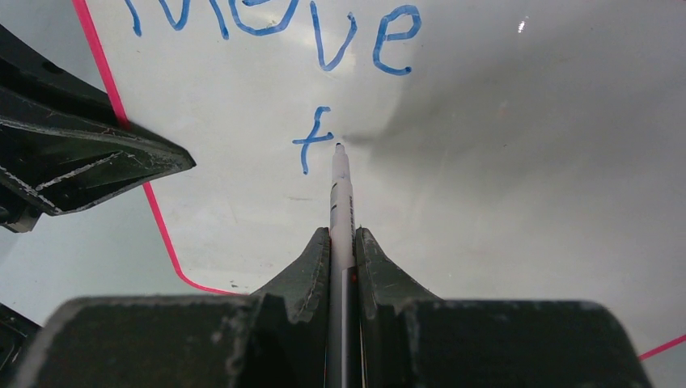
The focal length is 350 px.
[request] So how far away from us is the spot at [350, 372] in this picture?
[reply] 8.2 cm.
[request] For this image, determine the depth of the spot at [300, 27].
[reply] 15.1 cm.
[request] Does the spot at [218, 372] lie beyond 4 cm of the camera? Answer yes or no.
[reply] No.
[request] Which sits in front relative to the camera, the spot at [261, 63] or the spot at [347, 318]?
[reply] The spot at [347, 318].
[request] Camera-to-spot at [89, 162] range?
[reply] 19.7 cm.
[request] What's the range from the camera to the spot at [579, 186]?
[reply] 18.6 cm.
